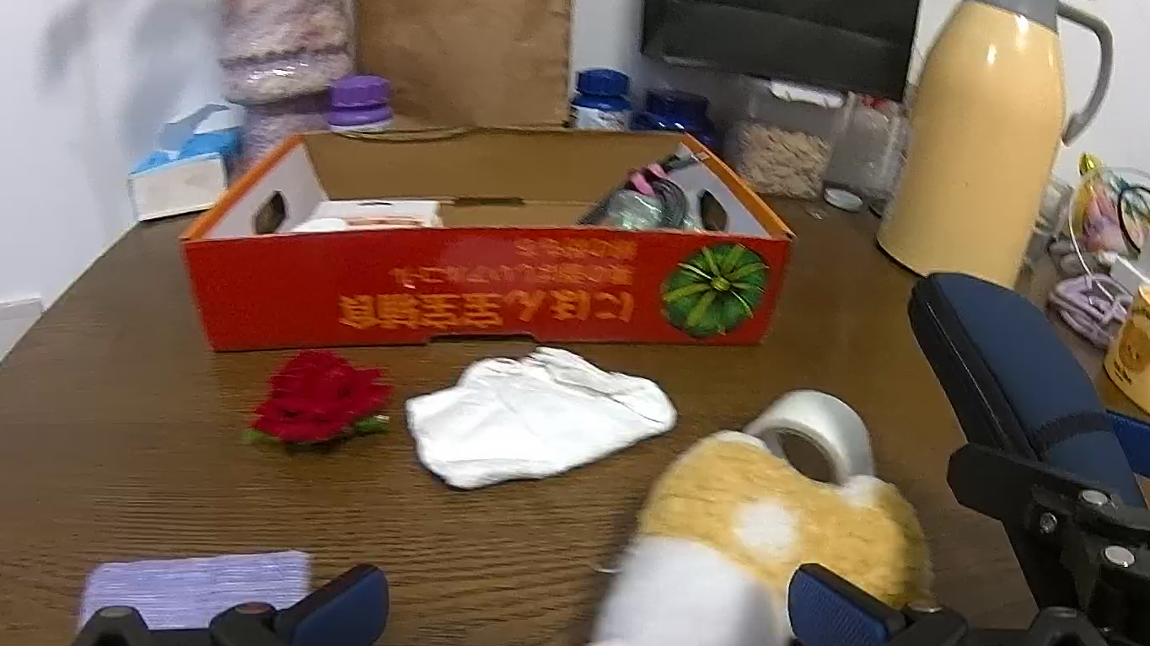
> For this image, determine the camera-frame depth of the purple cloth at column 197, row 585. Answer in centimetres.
19.1 centimetres from the camera.
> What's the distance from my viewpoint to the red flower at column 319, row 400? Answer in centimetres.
I'd say 24.4 centimetres.
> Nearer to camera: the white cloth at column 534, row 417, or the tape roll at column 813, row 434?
The tape roll.
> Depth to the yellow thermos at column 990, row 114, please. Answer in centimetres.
37.3 centimetres from the camera.
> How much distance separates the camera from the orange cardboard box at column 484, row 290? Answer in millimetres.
Roughly 309 millimetres.
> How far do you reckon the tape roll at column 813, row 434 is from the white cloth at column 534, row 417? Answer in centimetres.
Straight line: 11.8 centimetres.
